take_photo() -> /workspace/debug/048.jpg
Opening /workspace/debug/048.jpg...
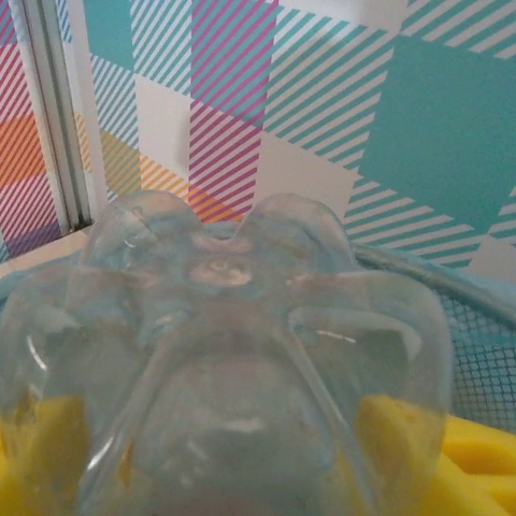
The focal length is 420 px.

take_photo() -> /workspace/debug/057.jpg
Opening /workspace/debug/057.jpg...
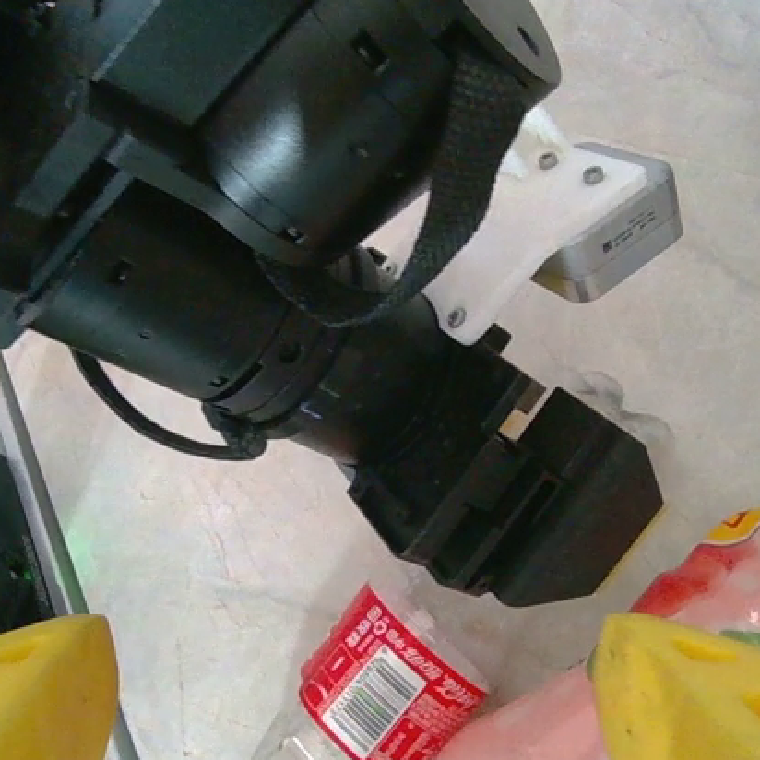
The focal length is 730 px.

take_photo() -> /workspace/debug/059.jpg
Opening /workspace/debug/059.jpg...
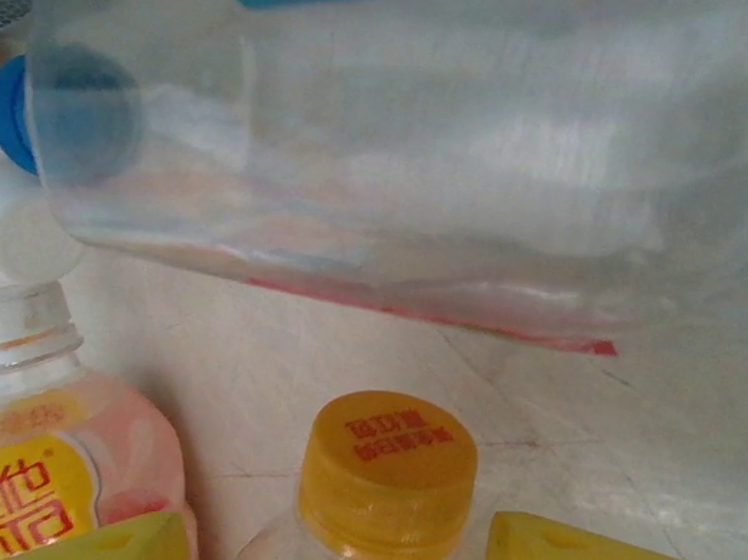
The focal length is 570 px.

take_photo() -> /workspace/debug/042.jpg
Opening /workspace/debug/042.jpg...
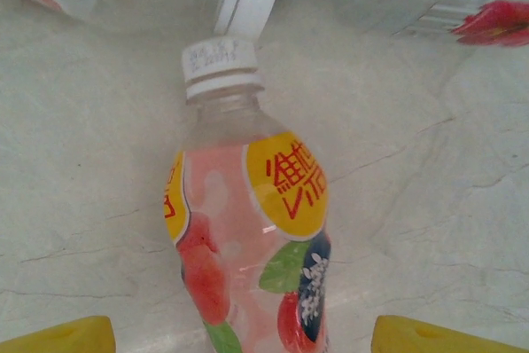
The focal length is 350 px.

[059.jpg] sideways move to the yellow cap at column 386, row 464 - 7 mm right
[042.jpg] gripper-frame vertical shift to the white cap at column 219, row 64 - 62 mm up
